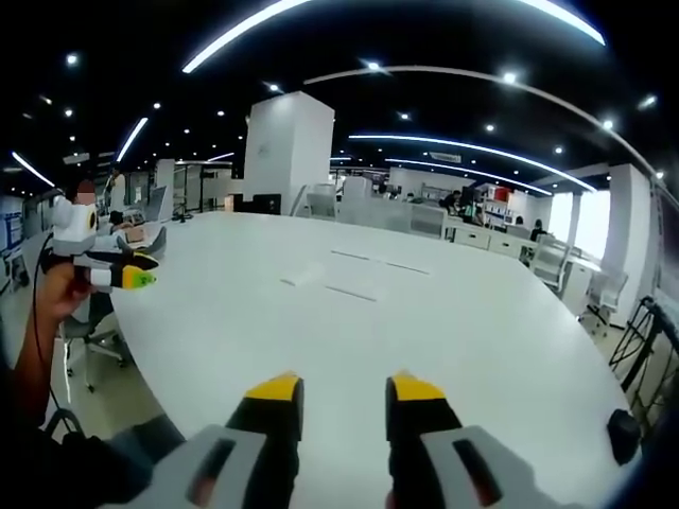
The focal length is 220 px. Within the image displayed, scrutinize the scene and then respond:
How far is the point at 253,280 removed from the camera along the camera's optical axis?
43.7 centimetres

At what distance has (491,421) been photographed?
0.148m

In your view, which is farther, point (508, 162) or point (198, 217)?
point (508, 162)

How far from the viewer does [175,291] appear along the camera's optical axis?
34.6 cm

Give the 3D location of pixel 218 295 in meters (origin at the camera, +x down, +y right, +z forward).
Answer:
(0.046, -0.222, 0.357)

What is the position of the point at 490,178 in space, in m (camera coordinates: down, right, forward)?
(-2.506, 4.089, 4.805)

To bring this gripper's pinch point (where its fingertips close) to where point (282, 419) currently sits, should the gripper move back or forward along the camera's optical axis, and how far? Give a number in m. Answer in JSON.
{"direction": "back", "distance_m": 0.057}

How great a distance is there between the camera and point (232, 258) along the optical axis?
563 mm

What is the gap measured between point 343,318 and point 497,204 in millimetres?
6458

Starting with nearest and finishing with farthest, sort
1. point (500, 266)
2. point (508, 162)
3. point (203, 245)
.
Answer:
point (203, 245) < point (500, 266) < point (508, 162)

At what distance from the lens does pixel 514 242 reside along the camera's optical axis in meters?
1.958

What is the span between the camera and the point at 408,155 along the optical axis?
499.3 cm

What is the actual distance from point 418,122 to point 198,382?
5105mm

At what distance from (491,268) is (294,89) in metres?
3.315

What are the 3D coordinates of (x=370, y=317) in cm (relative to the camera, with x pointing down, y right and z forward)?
(7.4, 4.5, 34.1)

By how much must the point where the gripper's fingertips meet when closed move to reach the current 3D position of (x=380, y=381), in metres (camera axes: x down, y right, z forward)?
(0.063, 0.030, 0.088)

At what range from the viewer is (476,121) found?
2951mm

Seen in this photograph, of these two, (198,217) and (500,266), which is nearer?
(500,266)

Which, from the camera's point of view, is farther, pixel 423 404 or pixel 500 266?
pixel 500 266

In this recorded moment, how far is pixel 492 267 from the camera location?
2.314ft

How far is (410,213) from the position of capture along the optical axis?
127.7cm

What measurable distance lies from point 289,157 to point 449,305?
2.998 metres

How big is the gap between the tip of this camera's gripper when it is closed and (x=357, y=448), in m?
0.089

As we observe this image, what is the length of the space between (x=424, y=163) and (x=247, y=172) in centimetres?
425.6

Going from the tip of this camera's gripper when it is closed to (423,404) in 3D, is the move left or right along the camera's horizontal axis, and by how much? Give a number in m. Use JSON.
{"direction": "right", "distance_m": 0.024}

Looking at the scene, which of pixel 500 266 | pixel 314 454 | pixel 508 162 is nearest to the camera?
pixel 314 454

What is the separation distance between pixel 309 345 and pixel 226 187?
318.82 inches
